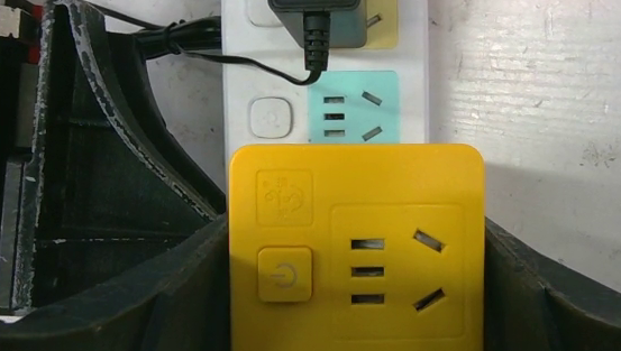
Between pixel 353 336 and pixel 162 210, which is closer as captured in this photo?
pixel 353 336

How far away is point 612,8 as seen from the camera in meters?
0.170

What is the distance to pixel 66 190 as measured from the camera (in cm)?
17.0

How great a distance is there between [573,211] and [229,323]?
0.140 meters

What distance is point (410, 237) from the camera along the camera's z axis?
108 mm

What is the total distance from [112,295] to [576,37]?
17.9 centimetres

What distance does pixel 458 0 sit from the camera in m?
0.197

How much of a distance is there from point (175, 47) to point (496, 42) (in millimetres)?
145

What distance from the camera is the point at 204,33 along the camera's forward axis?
0.227 metres

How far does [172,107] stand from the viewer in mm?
272

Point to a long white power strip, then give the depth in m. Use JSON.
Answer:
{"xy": [244, 88], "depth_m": 0.191}

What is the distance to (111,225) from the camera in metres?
0.174

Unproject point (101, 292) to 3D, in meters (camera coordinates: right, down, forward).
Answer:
(-0.036, 0.020, 0.090)

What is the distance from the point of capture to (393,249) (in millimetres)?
109

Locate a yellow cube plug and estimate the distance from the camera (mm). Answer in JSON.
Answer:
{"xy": [387, 341], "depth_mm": 110}

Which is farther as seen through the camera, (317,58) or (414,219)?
(317,58)

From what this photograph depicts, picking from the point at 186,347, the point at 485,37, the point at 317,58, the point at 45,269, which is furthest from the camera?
the point at 485,37

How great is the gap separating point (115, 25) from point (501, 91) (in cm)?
21.7

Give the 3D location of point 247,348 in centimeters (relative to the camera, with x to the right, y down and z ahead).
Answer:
(-1.4, 3.9, 11.3)
